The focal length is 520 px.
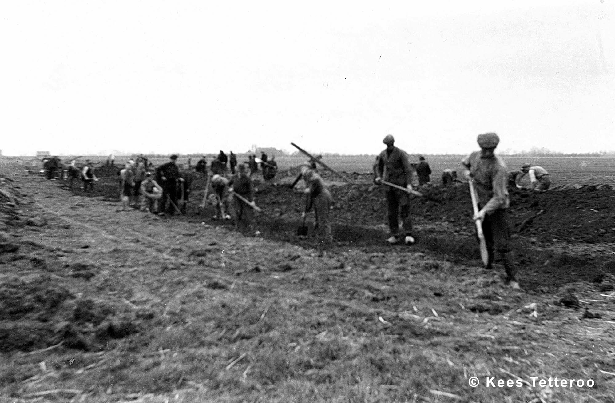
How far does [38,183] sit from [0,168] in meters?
17.9

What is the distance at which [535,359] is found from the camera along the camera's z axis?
4160mm

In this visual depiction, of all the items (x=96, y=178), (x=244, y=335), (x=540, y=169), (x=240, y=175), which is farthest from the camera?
(x=96, y=178)

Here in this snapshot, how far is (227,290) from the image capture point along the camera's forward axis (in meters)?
6.38

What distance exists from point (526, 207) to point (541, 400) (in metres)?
12.5

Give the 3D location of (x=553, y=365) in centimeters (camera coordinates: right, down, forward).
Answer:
(192, 129, 405)

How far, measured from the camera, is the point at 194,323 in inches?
197

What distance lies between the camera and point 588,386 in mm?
3686

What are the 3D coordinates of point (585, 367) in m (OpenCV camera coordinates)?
(2.17, 1.30, 4.04)

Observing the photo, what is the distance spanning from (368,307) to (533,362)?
6.35ft

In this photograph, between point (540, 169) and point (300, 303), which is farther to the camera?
point (540, 169)

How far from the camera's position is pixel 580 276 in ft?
24.6

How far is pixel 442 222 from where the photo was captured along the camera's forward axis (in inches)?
571

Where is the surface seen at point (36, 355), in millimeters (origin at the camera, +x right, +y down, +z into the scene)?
(-2205, 1248, 4203)

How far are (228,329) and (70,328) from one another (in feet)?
4.61

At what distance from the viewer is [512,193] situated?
16.5 m

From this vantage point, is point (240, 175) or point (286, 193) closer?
point (240, 175)

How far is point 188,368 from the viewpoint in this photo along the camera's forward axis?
3920 mm

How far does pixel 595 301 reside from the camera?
20.2 feet

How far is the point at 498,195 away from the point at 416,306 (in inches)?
75.4

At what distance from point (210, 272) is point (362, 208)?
36.4ft

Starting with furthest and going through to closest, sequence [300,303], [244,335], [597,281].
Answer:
[597,281] → [300,303] → [244,335]

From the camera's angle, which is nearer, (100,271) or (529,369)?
(529,369)
